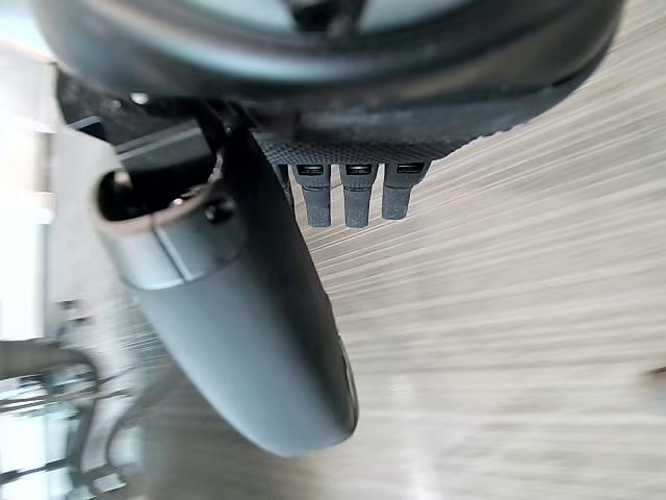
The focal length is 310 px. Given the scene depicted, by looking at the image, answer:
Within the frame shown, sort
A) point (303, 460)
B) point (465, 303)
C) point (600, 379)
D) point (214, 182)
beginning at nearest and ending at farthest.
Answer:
point (214, 182) < point (600, 379) < point (465, 303) < point (303, 460)

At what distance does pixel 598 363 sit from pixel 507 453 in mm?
228

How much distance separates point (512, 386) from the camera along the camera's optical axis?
22.37 inches

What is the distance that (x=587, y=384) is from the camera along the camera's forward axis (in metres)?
0.50

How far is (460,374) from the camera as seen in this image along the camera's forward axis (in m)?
0.63

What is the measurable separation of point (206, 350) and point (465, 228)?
664mm

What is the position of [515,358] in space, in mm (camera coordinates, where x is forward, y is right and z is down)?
(570, 326, 191)

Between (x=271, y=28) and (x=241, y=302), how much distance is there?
1.57 inches

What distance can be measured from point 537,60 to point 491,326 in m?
0.64

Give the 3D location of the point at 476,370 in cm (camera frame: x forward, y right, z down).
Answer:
(61.1, 27.2, 22.7)

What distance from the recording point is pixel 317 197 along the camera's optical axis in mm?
148

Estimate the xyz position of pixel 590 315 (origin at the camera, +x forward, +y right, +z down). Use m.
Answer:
(0.507, 0.414, 0.100)

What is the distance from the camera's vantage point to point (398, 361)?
2.363 feet

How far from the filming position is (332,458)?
2.675 feet

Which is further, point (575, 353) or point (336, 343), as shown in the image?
point (575, 353)

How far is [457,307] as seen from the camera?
2.119ft

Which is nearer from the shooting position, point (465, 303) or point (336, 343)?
point (336, 343)

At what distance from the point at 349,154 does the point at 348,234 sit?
0.76 m

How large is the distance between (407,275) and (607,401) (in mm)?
399

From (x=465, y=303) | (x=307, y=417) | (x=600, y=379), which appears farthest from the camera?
(x=465, y=303)

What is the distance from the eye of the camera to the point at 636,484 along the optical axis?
1.470ft

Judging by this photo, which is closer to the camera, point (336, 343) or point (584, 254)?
point (336, 343)

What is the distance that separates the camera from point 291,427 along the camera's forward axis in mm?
69
